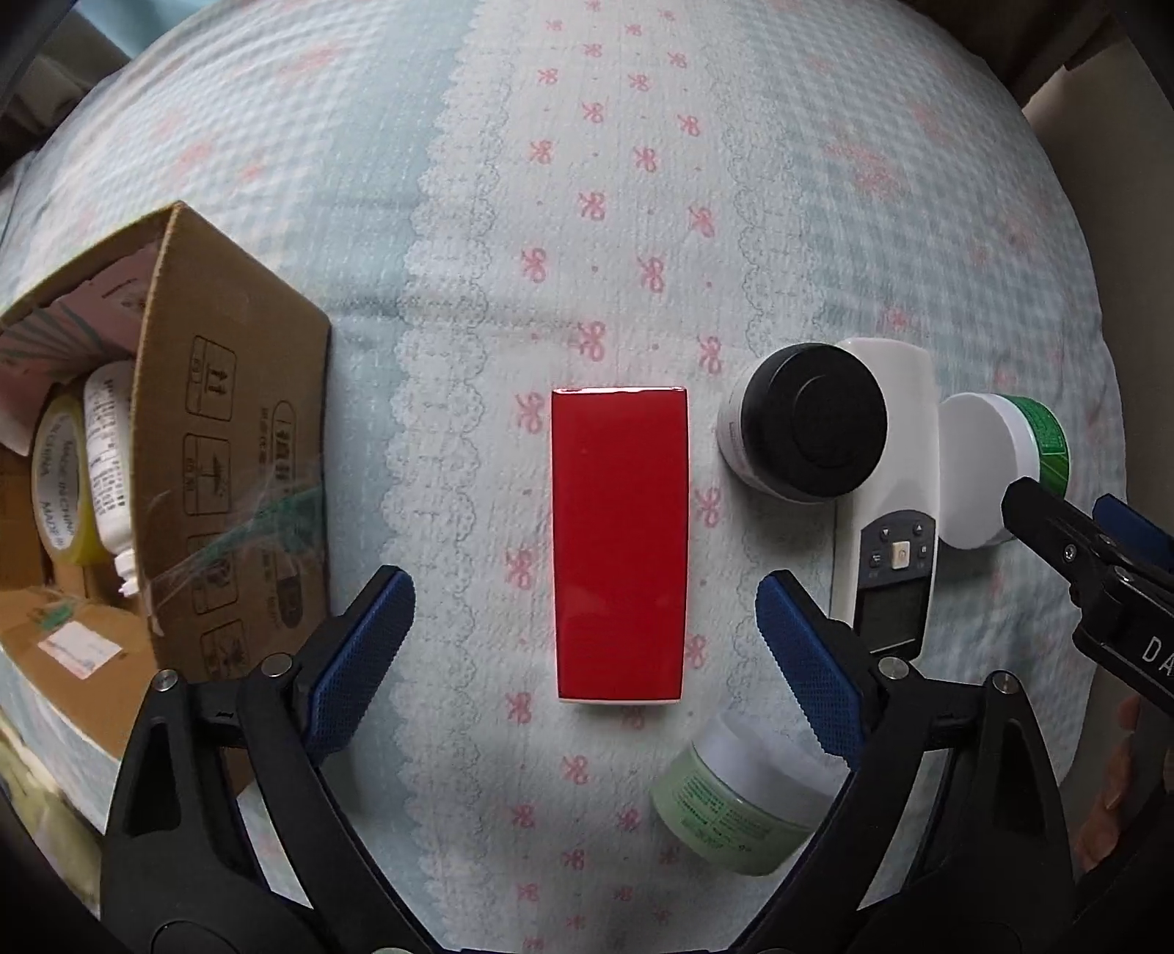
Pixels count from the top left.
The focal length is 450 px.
(1) For the white remote to come early in a sideways sweep across the picture, which side should the sweep start on, right or left?
Solution: Right
(2) Sharing only one half of the picture, left or right, which half would mostly leave out the black-lidded white jar?
Solution: Left
(3) To shove the white remote toward the middle of the image, which side of it do you press on, left or right?
Solution: Right
